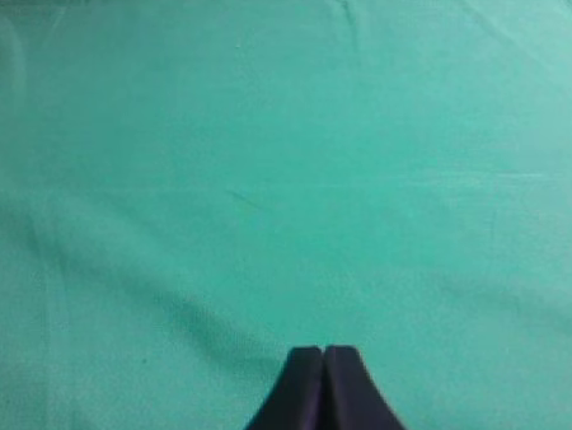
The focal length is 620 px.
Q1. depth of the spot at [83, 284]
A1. ~13.1 in.

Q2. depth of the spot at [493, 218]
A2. ~13.8 in.

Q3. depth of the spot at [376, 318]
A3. ~11.8 in.

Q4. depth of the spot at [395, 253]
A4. ~13.1 in.

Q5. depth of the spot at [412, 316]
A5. ~11.8 in.

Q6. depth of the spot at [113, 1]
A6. ~24.1 in.

